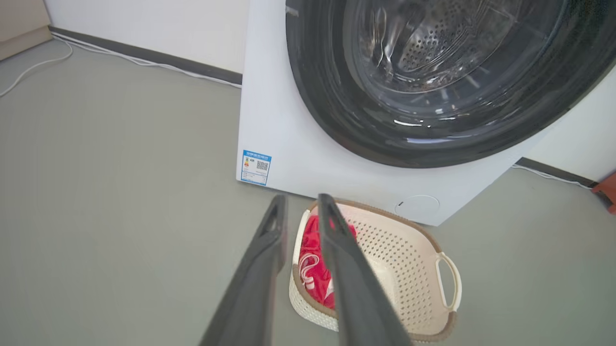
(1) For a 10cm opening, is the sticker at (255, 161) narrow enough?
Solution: Yes
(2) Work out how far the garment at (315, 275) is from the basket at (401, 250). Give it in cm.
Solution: Around 23.1cm
